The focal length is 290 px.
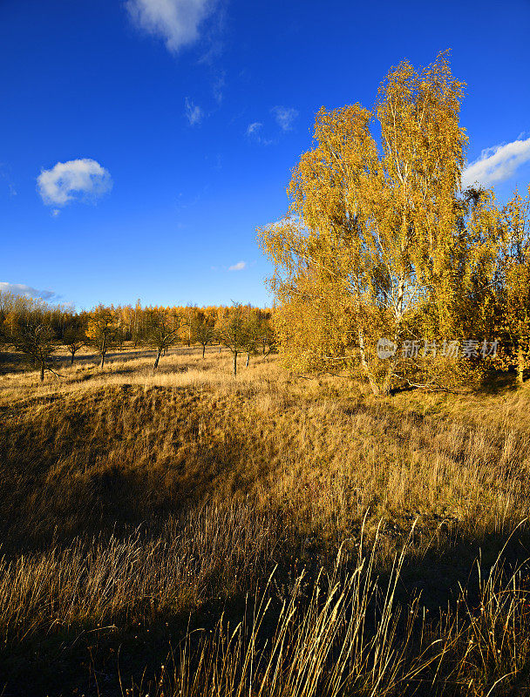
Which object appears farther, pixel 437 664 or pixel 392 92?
pixel 392 92

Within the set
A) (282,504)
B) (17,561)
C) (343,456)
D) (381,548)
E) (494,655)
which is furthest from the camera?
(343,456)

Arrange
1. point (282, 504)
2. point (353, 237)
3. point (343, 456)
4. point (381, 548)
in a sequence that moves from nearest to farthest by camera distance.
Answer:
point (381, 548)
point (282, 504)
point (343, 456)
point (353, 237)

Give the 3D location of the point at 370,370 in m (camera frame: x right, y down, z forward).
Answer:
(5.09, 1.08, 14.08)

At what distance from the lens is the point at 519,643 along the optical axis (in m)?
2.62

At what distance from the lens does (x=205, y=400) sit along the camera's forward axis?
13789 mm

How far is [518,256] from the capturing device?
13.3m

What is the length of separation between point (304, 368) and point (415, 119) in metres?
13.0

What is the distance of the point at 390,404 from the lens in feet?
47.5

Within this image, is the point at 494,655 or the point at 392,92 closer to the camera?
the point at 494,655

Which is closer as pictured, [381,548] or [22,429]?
[381,548]

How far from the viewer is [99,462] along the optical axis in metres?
9.46

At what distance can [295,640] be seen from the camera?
10.0 ft

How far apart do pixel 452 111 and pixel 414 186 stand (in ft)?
13.1

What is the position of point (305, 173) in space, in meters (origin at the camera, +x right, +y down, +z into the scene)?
(2.12, -9.14, 15.18)

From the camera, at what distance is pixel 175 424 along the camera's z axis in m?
11.9

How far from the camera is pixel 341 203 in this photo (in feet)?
47.2

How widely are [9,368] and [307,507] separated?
43798mm

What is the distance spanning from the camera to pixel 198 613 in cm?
342

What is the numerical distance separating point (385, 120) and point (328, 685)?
18920mm

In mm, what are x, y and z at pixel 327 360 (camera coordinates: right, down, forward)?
(3295, 622, 15352)

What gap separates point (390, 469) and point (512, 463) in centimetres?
329

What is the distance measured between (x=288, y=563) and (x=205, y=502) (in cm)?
322
